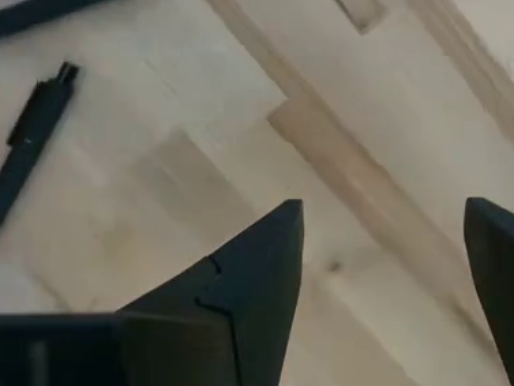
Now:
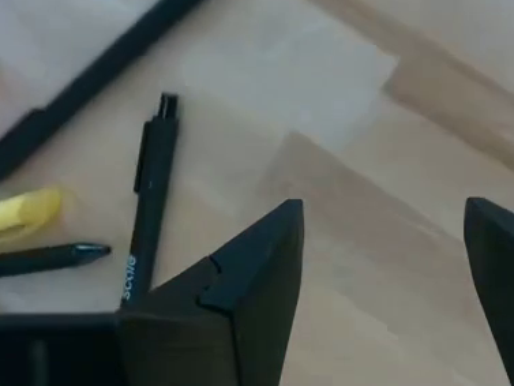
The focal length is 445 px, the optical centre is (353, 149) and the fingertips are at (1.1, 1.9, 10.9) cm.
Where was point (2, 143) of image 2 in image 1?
out of view
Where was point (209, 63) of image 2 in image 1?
[116, 47]
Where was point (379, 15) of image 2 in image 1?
[281, 57]
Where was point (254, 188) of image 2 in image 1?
[127, 168]
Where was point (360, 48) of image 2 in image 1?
[257, 78]
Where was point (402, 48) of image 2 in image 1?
[292, 88]
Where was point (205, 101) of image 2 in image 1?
[101, 79]
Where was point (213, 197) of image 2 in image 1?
[85, 166]
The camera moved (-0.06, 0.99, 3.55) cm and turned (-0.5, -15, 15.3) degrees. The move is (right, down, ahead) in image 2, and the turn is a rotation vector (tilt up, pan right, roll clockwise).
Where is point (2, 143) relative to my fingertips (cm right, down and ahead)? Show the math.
Match in image 1: out of view, so can't triangulate
Depth by eye ≈ 18.0 cm
Right of the camera ≈ -14.4 cm
Down from the camera ≈ -0.2 cm
Offset = (right, down, depth) - fingertips = (-14.4, -0.2, 18.0) - (1.1, 1.9, 10.9) = (-15.5, -2.1, 7.1) cm
If I closed now, would that point be between the fingertips? no
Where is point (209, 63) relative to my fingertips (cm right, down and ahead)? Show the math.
Match in image 1: (116, 47)
Lens distortion: small
Without the rotation = (116, 47) rotated by (0.5, 15, -15.3) degrees = (232, 98)
Shift in y = 98 - 63 = 35 px
Pixels from centre = 98 - 149 = -51 px
Depth = (focal length * move down - pixels from centre * move ahead) / shift = (445 * 0.99 - (-51) * 3.55) / 35 = (440.55 - (-181.05)) / 35 = 621.6 / 35 = 17.8 cm
Right of the camera = (x - centre x) * depth / focal length = (209 - 353) * 17.8 / 445 = -5.8 cm
Down from the camera = (y - centre y) * depth / focal length = (63 - 149) * 17.8 / 445 = -3.4 cm
Offset = (right, down, depth) - fingertips = (-5.8, -3.4, 17.8) - (1.1, 1.9, 10.9) = (-6.9, -5.3, 6.9) cm
If I closed now, would that point be between the fingertips? no
